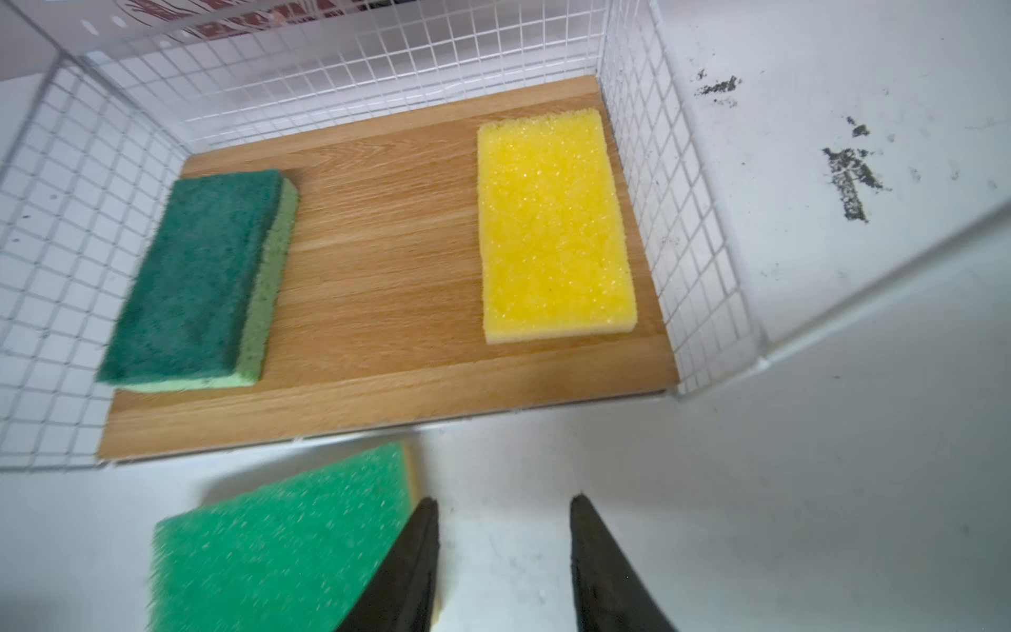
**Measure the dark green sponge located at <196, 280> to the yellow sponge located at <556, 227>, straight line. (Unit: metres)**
About 0.190 metres

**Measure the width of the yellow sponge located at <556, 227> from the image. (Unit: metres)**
About 0.069 metres

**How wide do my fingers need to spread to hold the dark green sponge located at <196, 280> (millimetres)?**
About 75 millimetres

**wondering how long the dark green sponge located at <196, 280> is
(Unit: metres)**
About 0.118 metres

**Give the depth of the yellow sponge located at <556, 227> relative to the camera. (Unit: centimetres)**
About 17.2 centimetres

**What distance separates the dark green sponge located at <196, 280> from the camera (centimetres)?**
About 18.7 centimetres

